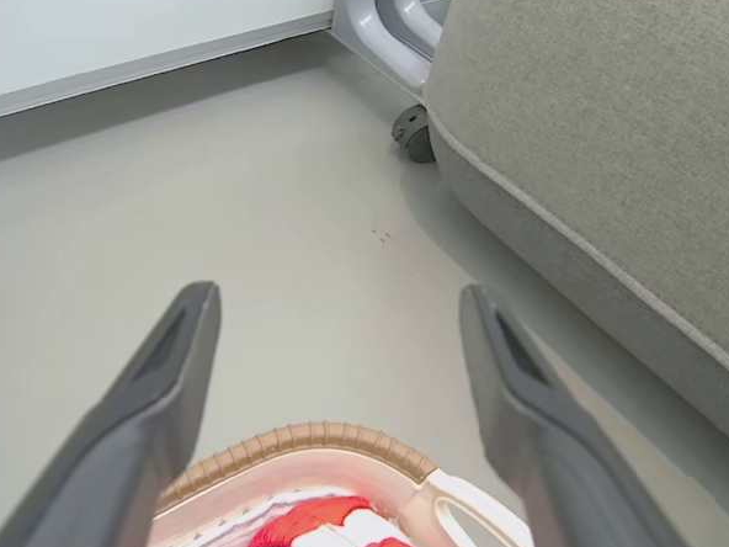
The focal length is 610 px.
**Question:** Estimate how far from the lens pixel (81, 250) is. No need to be exact.
**Answer:** It's about 491 millimeters away.

**Question:** Need depth of pixel (339, 291) from the camera. No need to be exact.
**Answer:** Somewhere near 517 millimeters.

**Question:** Between pixel (520, 53) and pixel (557, 106), what's the distance? No need to be exact.
**Answer:** That's roughly 44 millimeters.

**Question:** Find the depth of pixel (557, 106). No need to be exact.
**Answer:** It's about 403 millimeters away.

**Question:** Which is the far one, pixel (459, 540) or pixel (707, 79)?
**Answer:** I'd go with pixel (707, 79).

**Question:** What distance separates pixel (520, 53) from the camera? No need to be exact.
**Answer:** I'd say 409 millimeters.

**Question:** the depth at pixel (360, 325)? No need to be exact.
**Answer:** I'd say 497 millimeters.

